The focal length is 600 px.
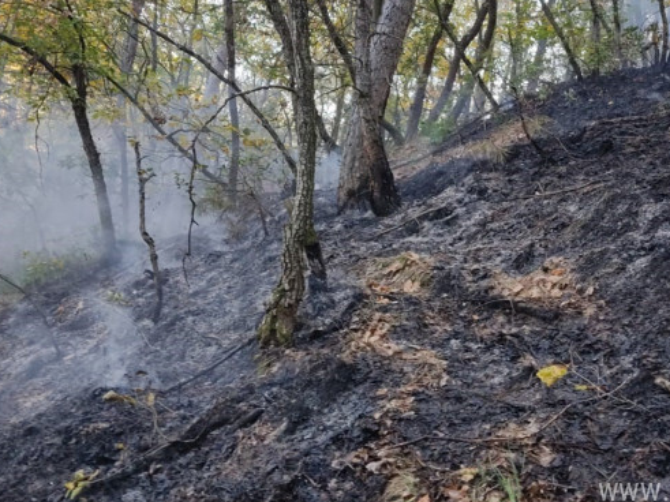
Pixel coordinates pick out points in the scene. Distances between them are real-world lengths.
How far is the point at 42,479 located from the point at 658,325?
11.9 ft

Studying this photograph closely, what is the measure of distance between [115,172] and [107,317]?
1346cm

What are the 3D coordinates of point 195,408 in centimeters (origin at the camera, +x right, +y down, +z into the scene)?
(-91, 104, 406)

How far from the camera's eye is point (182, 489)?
3.17m

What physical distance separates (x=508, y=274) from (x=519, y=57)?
20.2 ft

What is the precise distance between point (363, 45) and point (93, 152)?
166 inches

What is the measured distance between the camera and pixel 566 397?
2989mm

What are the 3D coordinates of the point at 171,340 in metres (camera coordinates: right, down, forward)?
(-1.50, 0.82, 5.68)

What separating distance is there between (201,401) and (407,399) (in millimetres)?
1546

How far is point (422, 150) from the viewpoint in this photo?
925 centimetres

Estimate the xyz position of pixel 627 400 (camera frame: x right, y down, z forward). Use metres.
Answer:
(1.40, 0.71, 2.84)

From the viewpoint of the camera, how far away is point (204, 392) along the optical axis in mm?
4286

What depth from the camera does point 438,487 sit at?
2.57m

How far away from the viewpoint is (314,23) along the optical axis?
29.3ft

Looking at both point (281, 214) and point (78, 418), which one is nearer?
point (78, 418)

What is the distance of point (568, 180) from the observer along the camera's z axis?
5.66 metres

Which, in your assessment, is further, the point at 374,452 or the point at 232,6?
the point at 232,6

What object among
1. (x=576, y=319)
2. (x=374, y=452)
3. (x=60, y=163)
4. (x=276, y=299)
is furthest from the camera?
(x=60, y=163)

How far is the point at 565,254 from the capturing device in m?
4.51

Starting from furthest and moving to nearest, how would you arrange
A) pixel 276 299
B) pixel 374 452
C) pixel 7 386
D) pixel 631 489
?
1. pixel 7 386
2. pixel 276 299
3. pixel 374 452
4. pixel 631 489

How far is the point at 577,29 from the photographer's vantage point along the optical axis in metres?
8.34

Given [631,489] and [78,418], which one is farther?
[78,418]

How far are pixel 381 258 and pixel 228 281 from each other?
2.26 m
